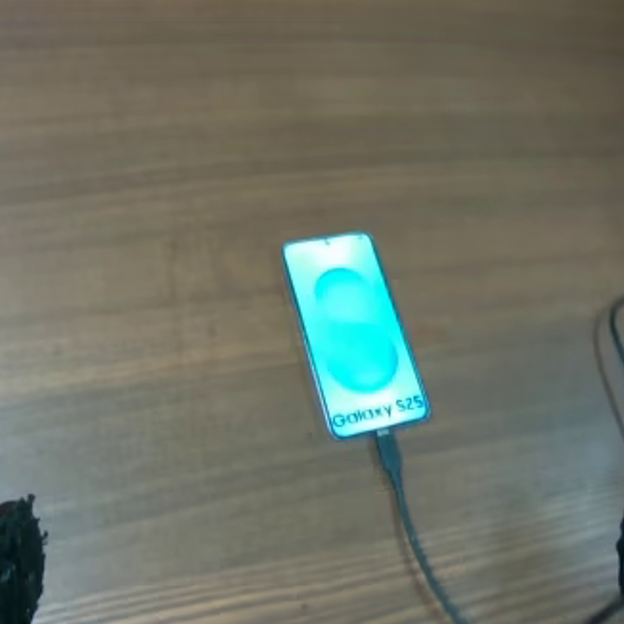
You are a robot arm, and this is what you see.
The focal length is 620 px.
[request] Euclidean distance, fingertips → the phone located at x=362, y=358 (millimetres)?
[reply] The gap is 331 mm.
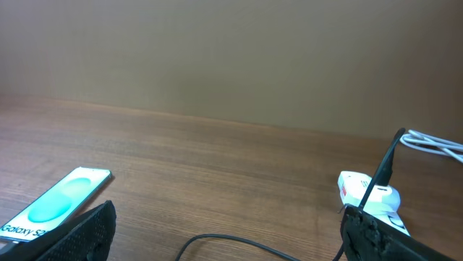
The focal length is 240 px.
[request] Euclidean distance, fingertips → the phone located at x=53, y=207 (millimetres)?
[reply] The gap is 342 mm.
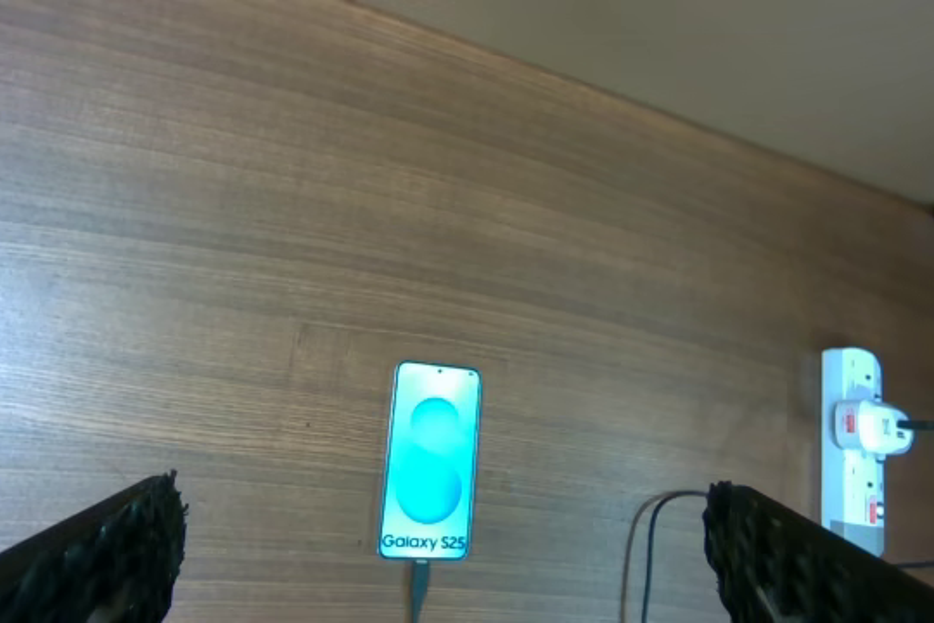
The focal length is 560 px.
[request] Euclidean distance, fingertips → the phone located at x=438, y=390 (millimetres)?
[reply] The gap is 349 mm.
